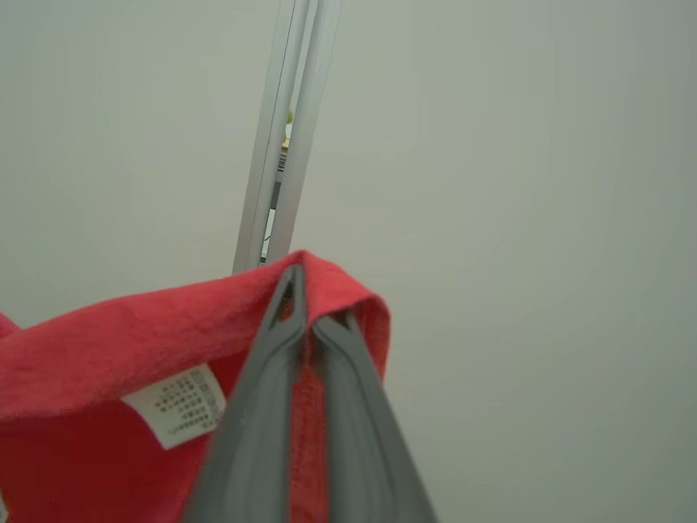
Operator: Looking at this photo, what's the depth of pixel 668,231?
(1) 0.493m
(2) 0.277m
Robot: 1
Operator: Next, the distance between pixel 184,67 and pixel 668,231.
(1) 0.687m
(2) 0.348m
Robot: 1
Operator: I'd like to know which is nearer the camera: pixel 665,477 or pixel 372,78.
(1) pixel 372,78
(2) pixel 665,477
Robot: 1
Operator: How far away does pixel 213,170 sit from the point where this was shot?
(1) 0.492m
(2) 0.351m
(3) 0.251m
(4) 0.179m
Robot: 1
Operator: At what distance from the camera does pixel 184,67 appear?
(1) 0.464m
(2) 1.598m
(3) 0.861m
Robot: 1
